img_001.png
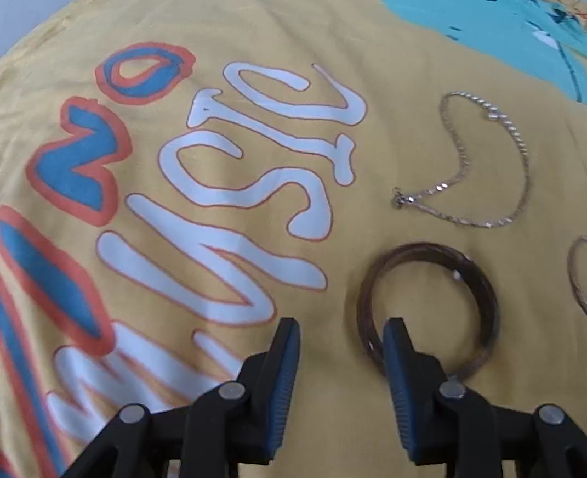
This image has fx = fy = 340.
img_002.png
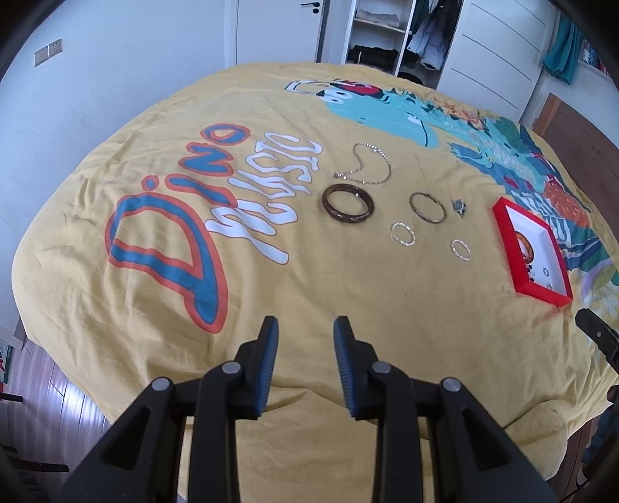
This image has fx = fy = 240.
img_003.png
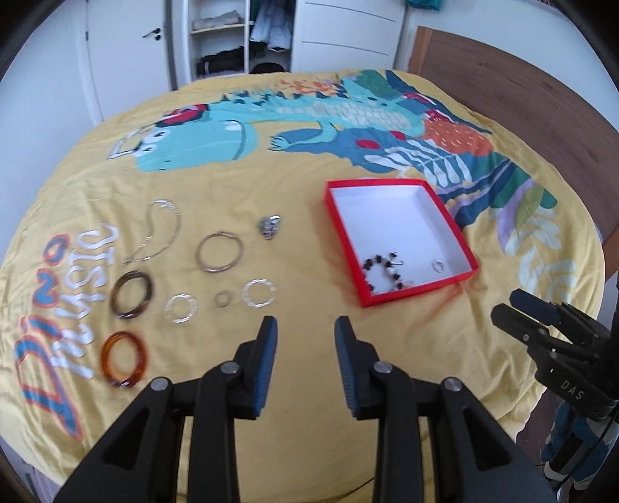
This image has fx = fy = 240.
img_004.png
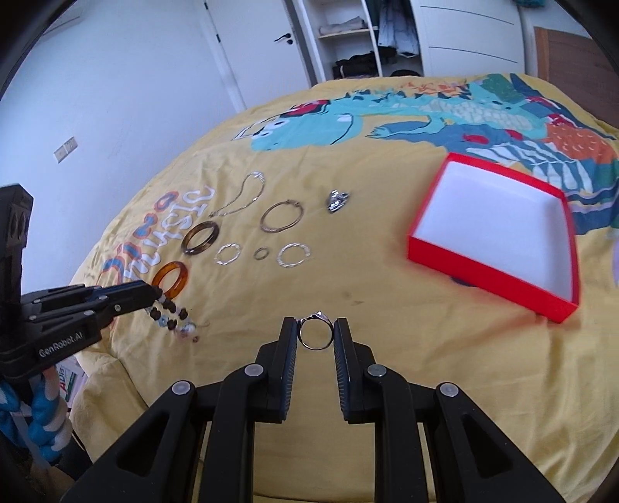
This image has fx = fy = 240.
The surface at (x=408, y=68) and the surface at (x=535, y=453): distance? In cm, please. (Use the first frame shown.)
roughly 28.6 centimeters
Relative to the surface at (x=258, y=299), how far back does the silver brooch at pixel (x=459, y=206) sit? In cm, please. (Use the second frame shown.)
roughly 14.3 centimeters
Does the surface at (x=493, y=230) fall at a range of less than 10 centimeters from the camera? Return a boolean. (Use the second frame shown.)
false
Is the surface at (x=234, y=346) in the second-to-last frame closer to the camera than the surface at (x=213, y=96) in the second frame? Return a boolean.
true
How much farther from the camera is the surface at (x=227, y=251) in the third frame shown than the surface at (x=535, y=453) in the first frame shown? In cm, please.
27.9 centimeters
